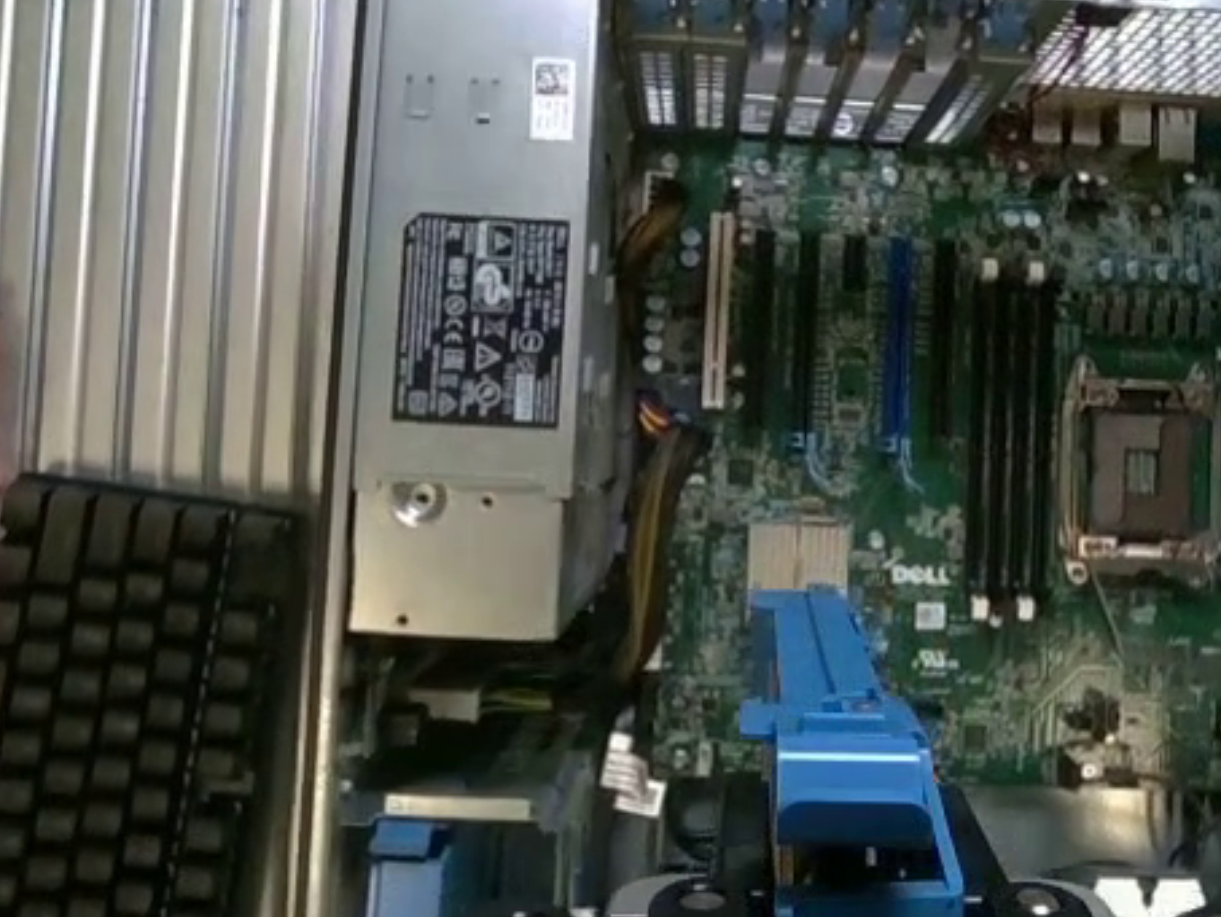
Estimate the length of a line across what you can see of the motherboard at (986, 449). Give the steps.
True size ≈ 28.6 cm
Opposite edges: (983, 152), (991, 784)
Size in pixels = √((991 − 983)² + (784 − 152)²) = 632 px
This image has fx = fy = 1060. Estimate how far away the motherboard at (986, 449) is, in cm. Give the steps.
Distance = focal length × true size ÷ size in pixels = 1060 × 28.6 ÷ 632 = 48.0 cm
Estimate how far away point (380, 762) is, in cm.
34.0
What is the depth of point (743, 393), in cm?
47.3
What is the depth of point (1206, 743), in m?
0.479
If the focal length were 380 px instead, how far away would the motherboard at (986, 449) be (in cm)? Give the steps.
Distance = focal length × true size ÷ size in pixels = 380 × 28.6 ÷ 632 = 17.2 cm
